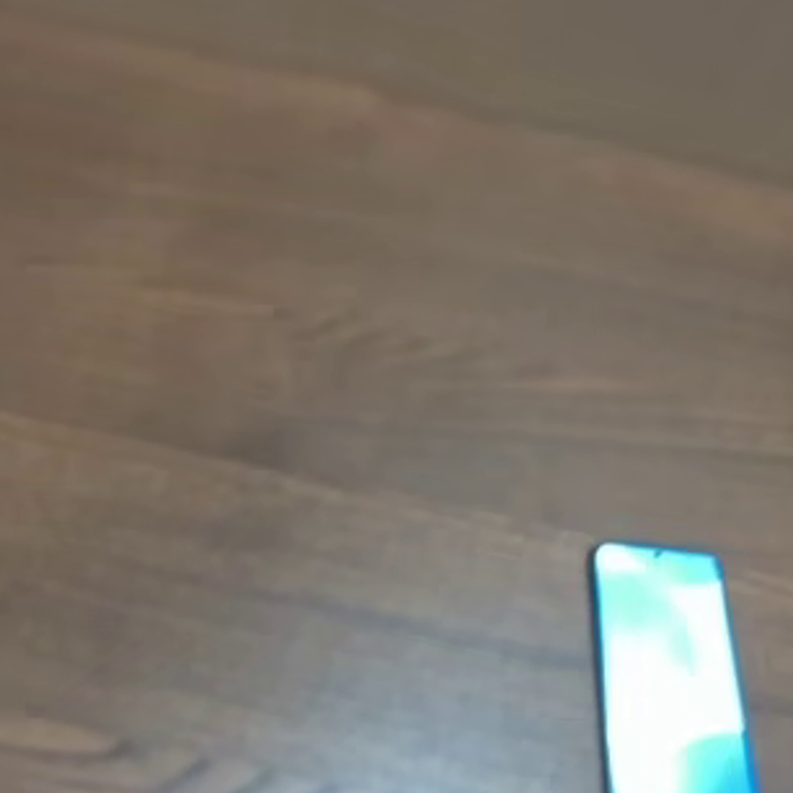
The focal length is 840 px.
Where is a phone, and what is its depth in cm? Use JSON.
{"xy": [680, 778], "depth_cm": 41.6}
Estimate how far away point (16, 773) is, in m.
0.388
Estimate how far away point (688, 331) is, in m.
0.589
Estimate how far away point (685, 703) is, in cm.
43.7
